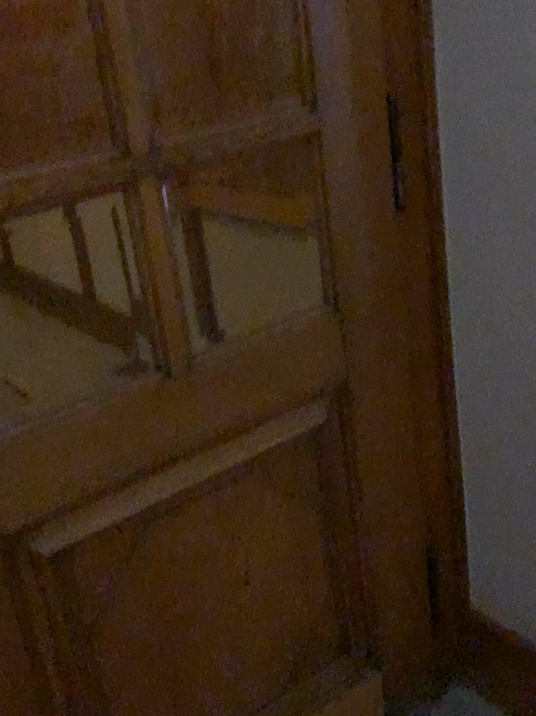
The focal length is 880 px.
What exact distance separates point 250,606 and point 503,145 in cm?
100

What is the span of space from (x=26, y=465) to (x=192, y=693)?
62 centimetres

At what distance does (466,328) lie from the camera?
183 centimetres

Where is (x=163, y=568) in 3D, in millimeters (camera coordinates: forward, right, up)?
(1589, -186, -373)

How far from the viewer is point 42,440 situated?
4.58ft

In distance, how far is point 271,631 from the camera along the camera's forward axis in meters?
1.79

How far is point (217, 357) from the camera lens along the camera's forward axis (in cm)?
157

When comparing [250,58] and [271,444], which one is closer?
[271,444]

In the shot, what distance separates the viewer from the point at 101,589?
1.51 metres

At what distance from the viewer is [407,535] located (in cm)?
196

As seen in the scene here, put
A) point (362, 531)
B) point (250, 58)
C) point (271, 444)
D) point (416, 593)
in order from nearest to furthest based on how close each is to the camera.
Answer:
point (271, 444) < point (362, 531) < point (416, 593) < point (250, 58)

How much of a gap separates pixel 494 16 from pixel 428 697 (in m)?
1.55

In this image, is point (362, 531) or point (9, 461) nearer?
point (9, 461)

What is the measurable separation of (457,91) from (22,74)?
3602 mm

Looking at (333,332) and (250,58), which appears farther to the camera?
(250,58)

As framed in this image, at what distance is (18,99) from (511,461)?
388 cm

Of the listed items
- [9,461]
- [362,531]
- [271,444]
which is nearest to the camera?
[9,461]

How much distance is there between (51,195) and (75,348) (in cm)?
367

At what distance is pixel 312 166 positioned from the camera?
1584 mm

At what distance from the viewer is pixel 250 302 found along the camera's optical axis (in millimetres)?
3454

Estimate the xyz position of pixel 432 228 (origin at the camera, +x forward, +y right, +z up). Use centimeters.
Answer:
(178, 34, 26)

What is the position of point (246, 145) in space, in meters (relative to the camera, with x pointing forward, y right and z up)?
(2.97, -0.07, 0.73)

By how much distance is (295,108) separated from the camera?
109 inches
